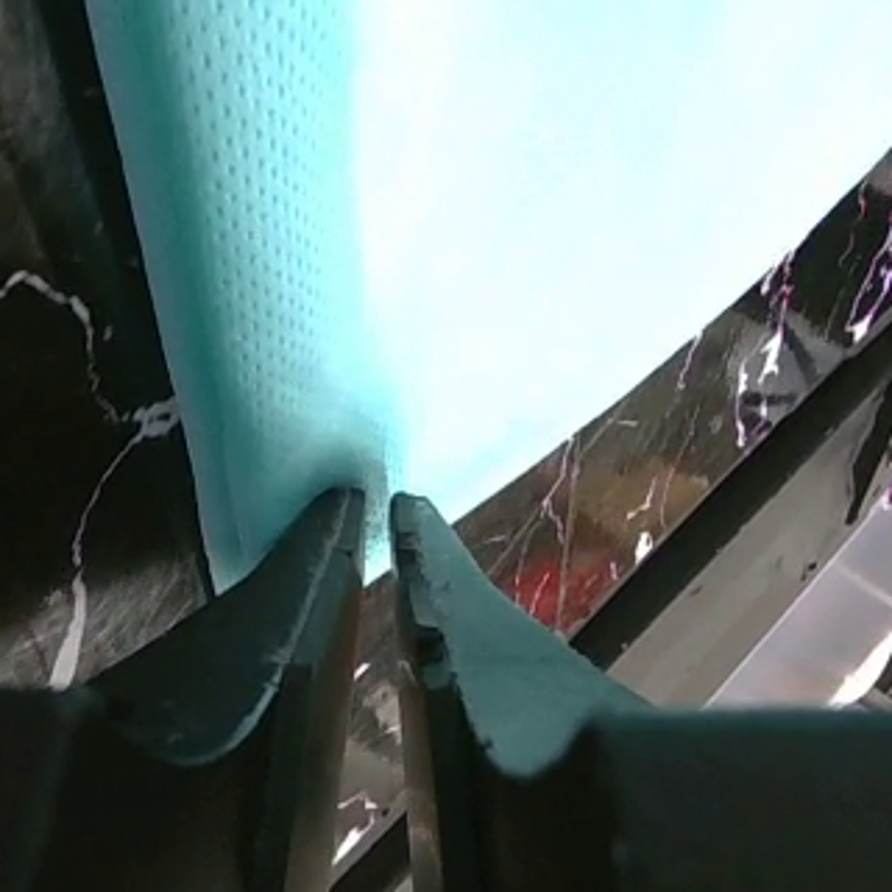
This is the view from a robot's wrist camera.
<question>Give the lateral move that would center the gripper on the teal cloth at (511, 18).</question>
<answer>It's 0.7 in right.</answer>
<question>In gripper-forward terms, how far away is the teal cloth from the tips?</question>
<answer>1.1 in forward.</answer>
